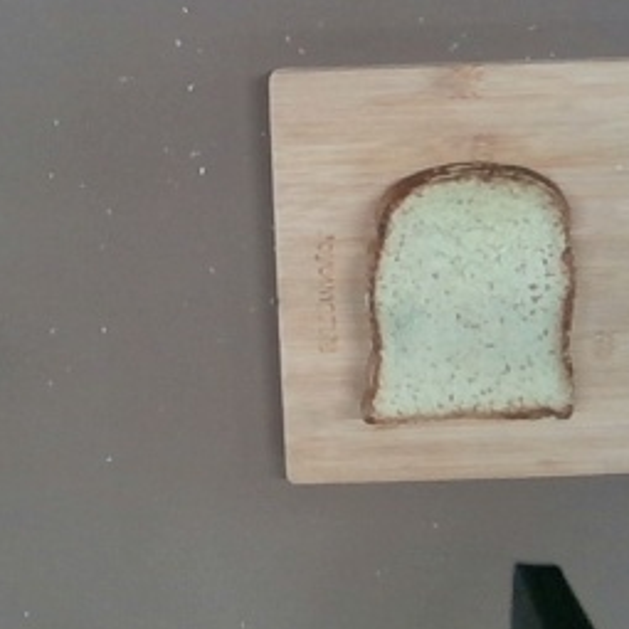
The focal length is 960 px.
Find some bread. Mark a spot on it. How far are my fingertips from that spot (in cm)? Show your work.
Where the fingertips would meet: at (239, 586), depth ≈ 16.4 cm
Bread: at (474, 265), depth ≈ 50.6 cm
Forward = object depth − fingertip depth = 50.6 − 16.4 = 34.2 cm
Right of the fingertips ≈ 10.2 cm
Down from the fingertips ≈ -4.6 cm
Straight-line distance = √(forward² + right² + down²) = √(34.2² + 10.2² + (-4.6)²) = 36.0 cm
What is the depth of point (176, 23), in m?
0.493
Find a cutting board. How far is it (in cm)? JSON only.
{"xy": [578, 122], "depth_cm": 49.4}
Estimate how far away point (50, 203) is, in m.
0.521
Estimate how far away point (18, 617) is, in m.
0.600
